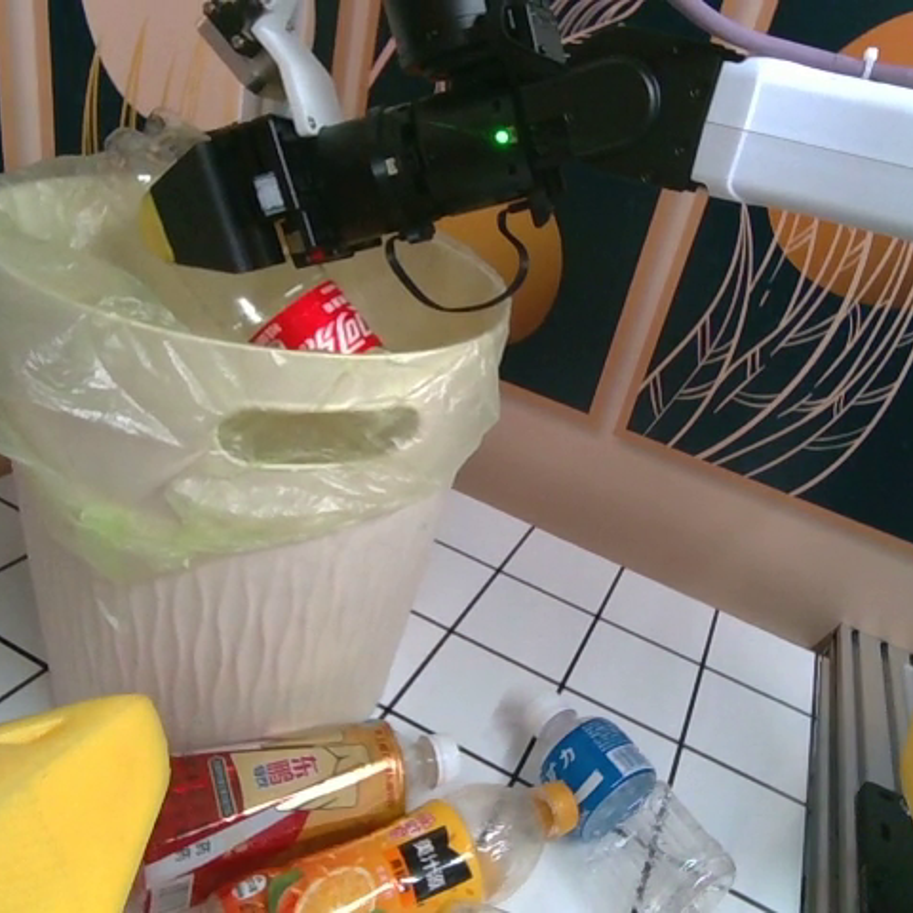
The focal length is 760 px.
Which direction on screen, down or up, brings the orange juice bottle at pixel (470, 845) to the red label at pixel (322, 322)?
a: up
b: down

a: up

Looking at this photo, which direction (right or left) should the gripper shift to avoid the orange juice bottle at pixel (470, 845)?
a: left
b: right

b: right

Would a person carrying the orange-label bottle at pixel (419, 864) over to the bin at pixel (229, 503) have to move it toward the right or the left side of the photo?
a: right
b: left

b: left

Looking at this image, is the orange juice bottle at pixel (470, 845) placed to the right or the left of the red label at pixel (322, 322)?
a: right
b: left

a: right

If the gripper were moved 60 cm forward, would its fingertips stop short of the red label at pixel (322, 322)?
a: Yes
b: No

b: No

Say the robot moves its gripper 50 cm forward in the direction it's pointing. Would the fingertips end up short of where they'd be level with the bin at pixel (229, 503)?
a: No
b: Yes

a: No

Vertically in the frame, which direction is the bin at pixel (229, 503) from the orange-label bottle at pixel (419, 864): down or up?
a: down
b: up

b: up

